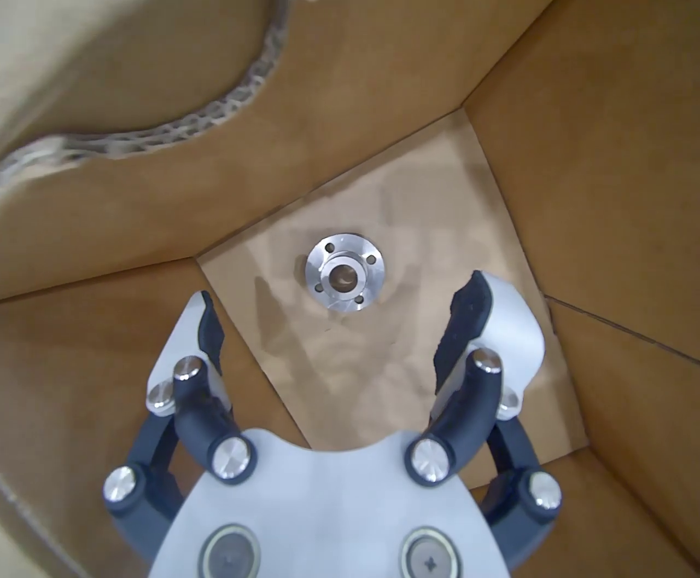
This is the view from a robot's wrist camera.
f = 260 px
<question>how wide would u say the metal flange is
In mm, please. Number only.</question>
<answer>55</answer>
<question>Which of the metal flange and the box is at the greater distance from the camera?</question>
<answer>metal flange</answer>
